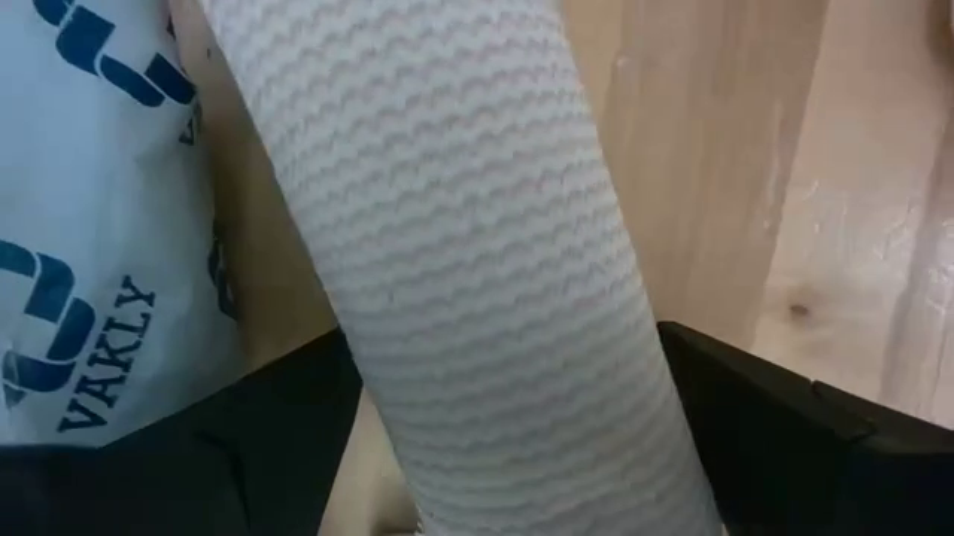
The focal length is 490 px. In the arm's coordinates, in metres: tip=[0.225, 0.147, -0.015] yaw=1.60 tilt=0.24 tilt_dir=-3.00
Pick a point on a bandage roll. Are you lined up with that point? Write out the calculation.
Bandage roll: at (464, 255)
Where the gripper would land: (521, 350)
Error right in the picture ≈ -0.010 m
Error up in the picture ≈ 0.025 m
Picture right, in the arm's axes = (cos(yaw), sin(yaw)) = (cos(1.60), sin(1.60)) = (-0.029, 1.000)
Picture up, in the arm's axes = (-sin(yaw), cos(yaw)) = (-1.000, -0.029)
Move = error right · picture right + error up · picture up = -0.010 · (-0.029, 1.000) + 0.025 · (-1.000, -0.029) = (-0.025, -0.011) m
Target = tip + move = (0.225, 0.147) + (-0.025, -0.011) = (0.200, 0.136) m
Length of the move = √((-0.025)² + (-0.011)²) = 0.027 m
Lined up (within 0.02 m)? 0.027 ≥ 0.02, so no
